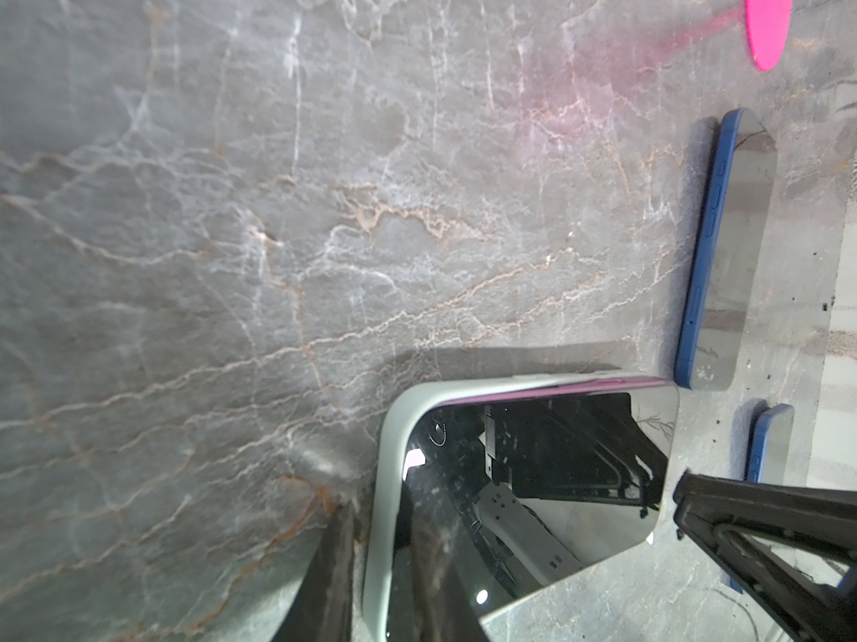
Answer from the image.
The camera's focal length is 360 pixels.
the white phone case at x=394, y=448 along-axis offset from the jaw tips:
1.0 cm
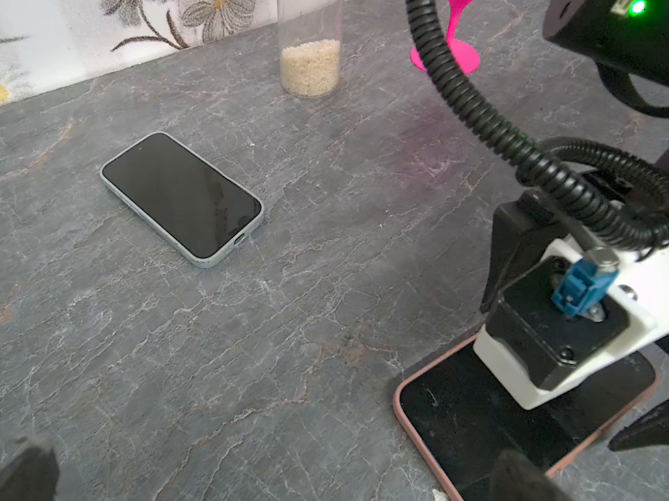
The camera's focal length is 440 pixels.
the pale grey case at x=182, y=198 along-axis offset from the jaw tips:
27.4 cm
